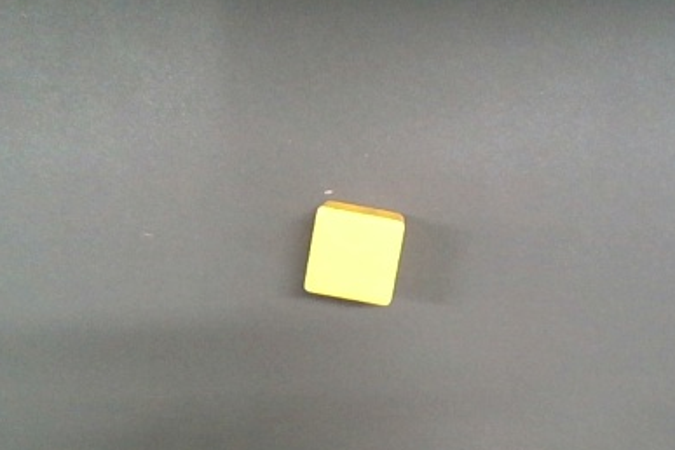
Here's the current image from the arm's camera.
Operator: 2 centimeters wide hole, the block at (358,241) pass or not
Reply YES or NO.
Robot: NO
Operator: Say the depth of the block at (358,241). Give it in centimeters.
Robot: Roughly 37.7 centimeters.
